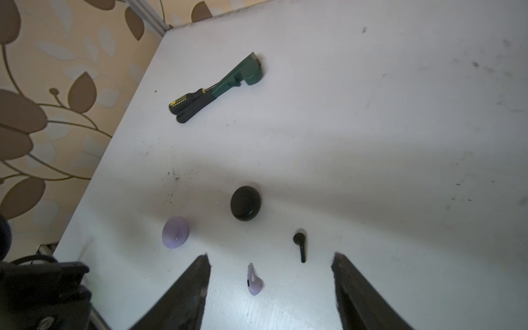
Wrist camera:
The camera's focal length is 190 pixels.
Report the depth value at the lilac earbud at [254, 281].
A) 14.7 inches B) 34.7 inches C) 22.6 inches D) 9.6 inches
D)
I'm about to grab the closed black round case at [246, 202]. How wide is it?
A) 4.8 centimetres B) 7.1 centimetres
A)
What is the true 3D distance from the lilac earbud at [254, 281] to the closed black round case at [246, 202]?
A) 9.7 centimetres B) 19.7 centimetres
A)
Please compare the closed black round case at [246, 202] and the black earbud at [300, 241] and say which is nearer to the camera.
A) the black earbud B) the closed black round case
A)
